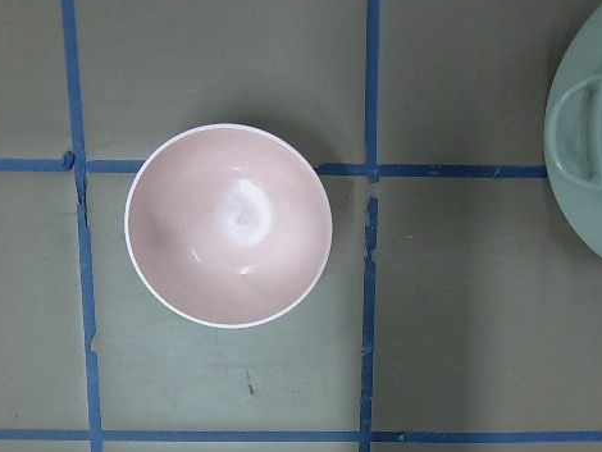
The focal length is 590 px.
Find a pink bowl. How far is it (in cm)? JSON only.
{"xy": [229, 228], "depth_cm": 48.4}
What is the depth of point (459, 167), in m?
0.482
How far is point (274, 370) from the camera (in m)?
0.515
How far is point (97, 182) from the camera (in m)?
0.484
